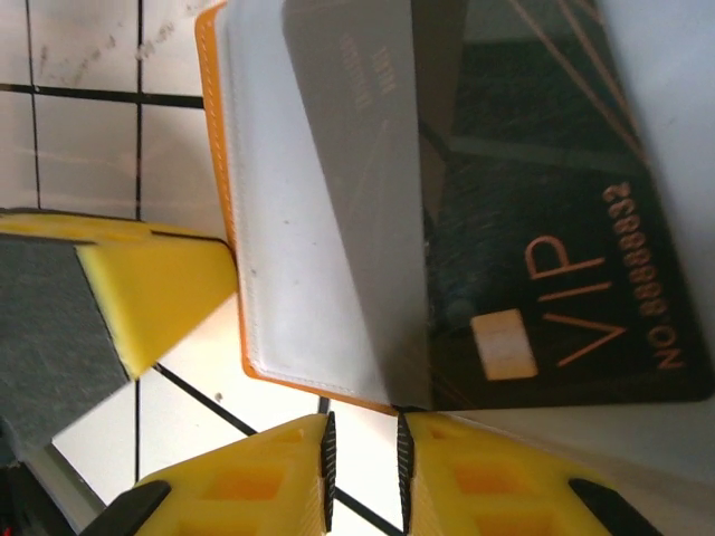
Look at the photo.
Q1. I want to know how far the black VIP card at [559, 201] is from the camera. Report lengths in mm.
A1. That's 75 mm.

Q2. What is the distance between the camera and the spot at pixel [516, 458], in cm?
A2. The depth is 6.9 cm.

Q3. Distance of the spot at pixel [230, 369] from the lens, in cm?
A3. 14.5 cm from the camera.

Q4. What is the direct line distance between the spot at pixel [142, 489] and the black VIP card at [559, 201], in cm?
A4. Roughly 7.9 cm.

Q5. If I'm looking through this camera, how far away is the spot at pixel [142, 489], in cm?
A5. Close to 6.2 cm.

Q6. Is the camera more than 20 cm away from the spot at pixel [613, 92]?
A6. No

